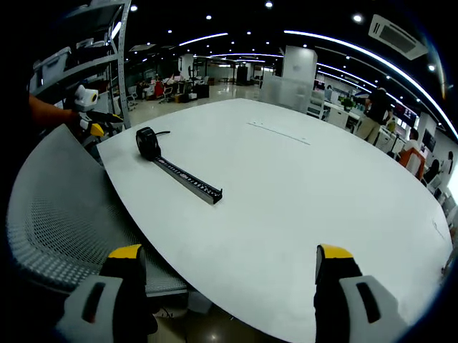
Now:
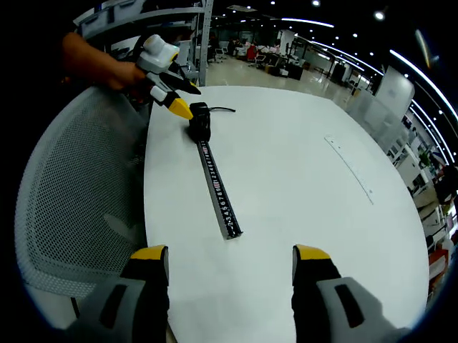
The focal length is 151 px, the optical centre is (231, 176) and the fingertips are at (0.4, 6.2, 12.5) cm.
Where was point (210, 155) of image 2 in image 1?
[167, 162]
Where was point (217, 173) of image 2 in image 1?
[179, 169]
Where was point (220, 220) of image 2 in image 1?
[199, 193]
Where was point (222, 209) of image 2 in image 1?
[197, 186]
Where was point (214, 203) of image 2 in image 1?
[187, 186]
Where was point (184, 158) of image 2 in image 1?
[147, 172]
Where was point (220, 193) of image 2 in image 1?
[189, 178]
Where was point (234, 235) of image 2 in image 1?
[217, 198]
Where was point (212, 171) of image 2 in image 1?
[175, 170]
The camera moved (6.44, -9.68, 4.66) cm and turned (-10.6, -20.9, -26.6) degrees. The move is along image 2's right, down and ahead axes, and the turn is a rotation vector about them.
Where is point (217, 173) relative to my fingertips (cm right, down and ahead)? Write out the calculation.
In image 1: (179, 169)
Lens distortion: small
Without the rotation = (179, 169) rotated by (10.6, 20.9, 26.6) degrees = (248, 132)
Disparity in y = 132 − 173 = -41 px
Pixels from centre = 132 − 176 = -44 px
Depth = (focal length × move down − pixels from centre × move ahead) ÷ disparity = (151 × (-9.68) − (-44) × 4.66) ÷ (-41) = (-1461.68 − (-205.04)) ÷ (-41) = -1256.64 ÷ (-41) = 30.6 cm
Right of the camera = (x − centre x) × depth ÷ focal length = (217 − 231) × 30.6 ÷ 151 = -2.8 cm
Down from the camera = (y − centre y) × depth ÷ focal length = (173 − 176) × 30.6 ÷ 151 = -0.6 cm
From the fingertips = (right, down, depth) − fingertips = (-2.8, -0.6, 30.6) − (0.4, 6.2, 12.5) = (-3.2, -6.8, 18.1) cm
Would the fingertips close on that exact spot? no
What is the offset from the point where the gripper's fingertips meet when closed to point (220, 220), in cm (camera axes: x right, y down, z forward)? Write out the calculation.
In image 1: (199, 193)
Lens distortion: small
Without the rotation = (199, 193) rotated by (10.6, 20.9, 26.6) degrees = (255, 162)
Disparity in y = 162 − 220 = -58 px
Pixels from centre = 162 − 176 = -14 px
Depth = (focal length × move down − pixels from centre × move ahead) ÷ disparity = (151 × (-9.68) − (-14) × 4.66) ÷ (-58) = (-1461.68 − (-65.24)) ÷ (-58) = -1396.44 ÷ (-58) = 24.1 cm
Right of the camera ≈ -1.7 cm
Down from the camera ≈ 7.2 cm
From the fingertips = (right, down, depth) − fingertips = (-1.7, 7.2, 24.1) − (0.4, 6.2, 12.5) = (-2.1, 1.0, 11.6) cm
Would the fingertips close on that exact spot? no
